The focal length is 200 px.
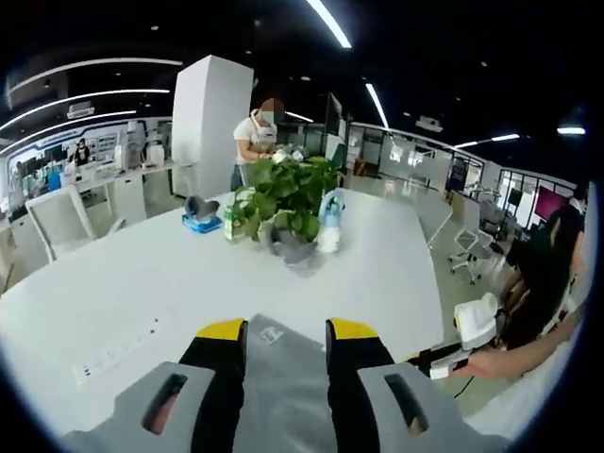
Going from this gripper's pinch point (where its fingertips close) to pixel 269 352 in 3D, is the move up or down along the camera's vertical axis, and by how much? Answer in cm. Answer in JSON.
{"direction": "down", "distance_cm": 17.6}

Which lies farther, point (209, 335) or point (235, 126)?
point (235, 126)

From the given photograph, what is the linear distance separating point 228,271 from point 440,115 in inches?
230.89

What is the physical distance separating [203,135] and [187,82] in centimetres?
132.4

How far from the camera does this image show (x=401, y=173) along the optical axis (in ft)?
17.35

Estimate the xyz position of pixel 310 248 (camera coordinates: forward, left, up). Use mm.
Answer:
(549, -46, -52)

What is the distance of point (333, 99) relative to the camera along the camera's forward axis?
4.839ft

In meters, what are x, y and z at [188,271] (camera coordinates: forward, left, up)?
(0.498, 0.297, -0.117)

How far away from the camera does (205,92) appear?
2.38 metres

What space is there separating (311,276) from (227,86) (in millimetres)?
3558

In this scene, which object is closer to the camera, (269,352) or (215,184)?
(269,352)

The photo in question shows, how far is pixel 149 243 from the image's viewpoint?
0.59 metres

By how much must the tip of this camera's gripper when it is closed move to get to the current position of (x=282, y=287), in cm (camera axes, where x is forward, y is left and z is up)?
(37.4, 2.7, -9.7)

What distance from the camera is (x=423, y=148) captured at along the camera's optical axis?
4696 mm

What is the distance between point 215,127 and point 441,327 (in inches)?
139.55

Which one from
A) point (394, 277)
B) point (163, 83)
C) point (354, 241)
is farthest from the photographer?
point (163, 83)

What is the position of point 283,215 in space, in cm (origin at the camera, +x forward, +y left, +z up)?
(59.5, 3.1, 4.2)

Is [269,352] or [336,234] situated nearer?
[269,352]

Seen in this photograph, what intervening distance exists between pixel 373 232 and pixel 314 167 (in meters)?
0.45

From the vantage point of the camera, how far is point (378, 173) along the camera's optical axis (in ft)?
18.67

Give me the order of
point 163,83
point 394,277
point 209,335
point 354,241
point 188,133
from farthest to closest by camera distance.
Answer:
point 163,83 > point 188,133 > point 354,241 > point 394,277 > point 209,335

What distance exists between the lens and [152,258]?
1.695ft

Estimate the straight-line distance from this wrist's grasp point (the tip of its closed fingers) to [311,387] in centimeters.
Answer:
25.2

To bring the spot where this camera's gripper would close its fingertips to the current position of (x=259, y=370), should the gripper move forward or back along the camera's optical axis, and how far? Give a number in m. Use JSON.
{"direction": "forward", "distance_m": 0.154}

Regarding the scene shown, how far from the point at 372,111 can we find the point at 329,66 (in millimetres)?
2610

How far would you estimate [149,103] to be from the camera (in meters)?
3.88

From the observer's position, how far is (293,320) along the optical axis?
0.40m
